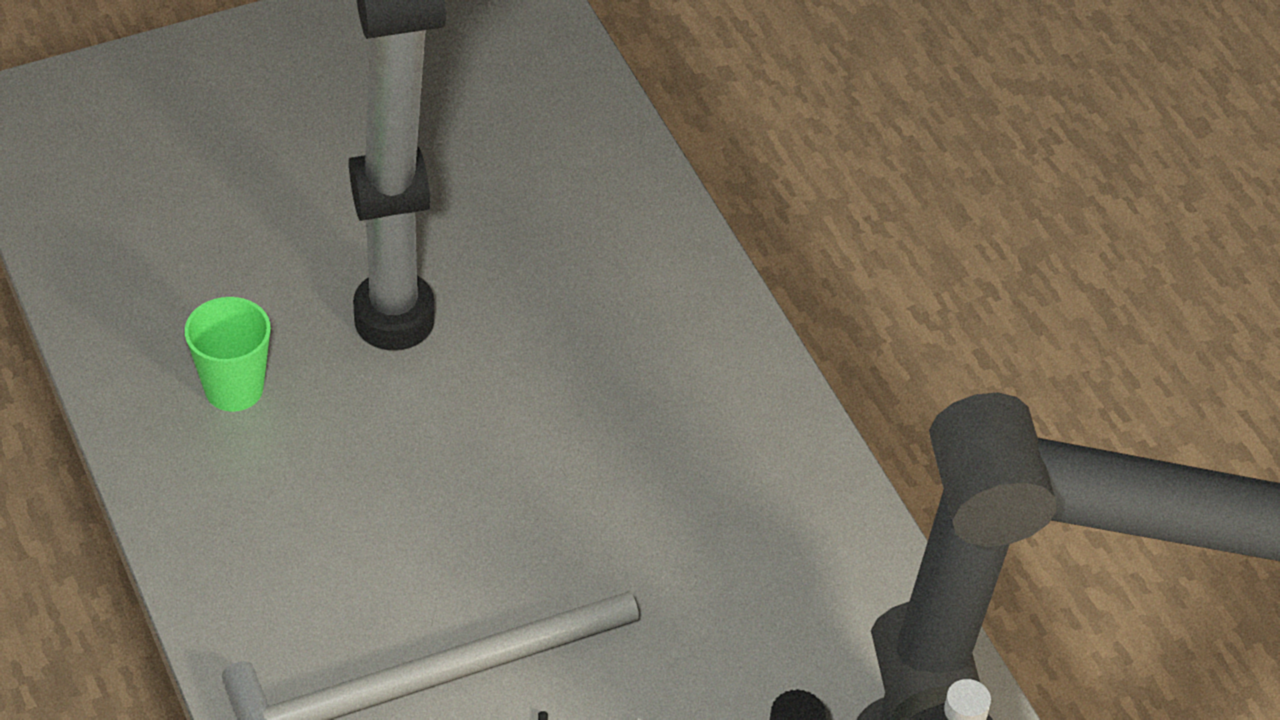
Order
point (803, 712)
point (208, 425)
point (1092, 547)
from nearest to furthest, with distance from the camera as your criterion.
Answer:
point (803, 712)
point (208, 425)
point (1092, 547)

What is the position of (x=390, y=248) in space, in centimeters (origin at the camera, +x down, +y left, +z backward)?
(-9.6, 21.5, -241.7)

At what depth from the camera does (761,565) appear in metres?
2.371

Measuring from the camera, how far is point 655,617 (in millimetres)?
2333

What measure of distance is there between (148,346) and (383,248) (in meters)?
0.245

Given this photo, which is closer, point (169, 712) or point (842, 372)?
point (169, 712)

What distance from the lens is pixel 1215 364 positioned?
134.00 inches

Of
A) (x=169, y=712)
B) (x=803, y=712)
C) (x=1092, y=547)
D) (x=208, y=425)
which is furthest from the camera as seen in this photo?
(x=1092, y=547)

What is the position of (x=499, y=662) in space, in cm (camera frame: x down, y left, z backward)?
(24.7, 11.5, -228.3)

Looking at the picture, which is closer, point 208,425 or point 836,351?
point 208,425

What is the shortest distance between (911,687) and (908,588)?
0.271 meters

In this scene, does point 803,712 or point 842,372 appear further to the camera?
point 842,372

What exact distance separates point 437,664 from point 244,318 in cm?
37.8

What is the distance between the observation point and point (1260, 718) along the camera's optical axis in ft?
10.107

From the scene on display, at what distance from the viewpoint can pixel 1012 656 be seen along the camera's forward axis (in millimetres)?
3119

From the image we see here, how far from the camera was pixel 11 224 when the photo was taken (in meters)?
2.581

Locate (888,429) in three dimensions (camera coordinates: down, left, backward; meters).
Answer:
(0.082, -0.295, -3.318)

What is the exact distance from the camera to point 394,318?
2483 millimetres

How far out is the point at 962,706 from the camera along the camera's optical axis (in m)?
1.921

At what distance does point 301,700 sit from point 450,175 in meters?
0.611

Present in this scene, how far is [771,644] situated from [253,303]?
1.764 feet

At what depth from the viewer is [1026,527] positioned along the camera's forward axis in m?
1.944

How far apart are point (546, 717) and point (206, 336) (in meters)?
0.470
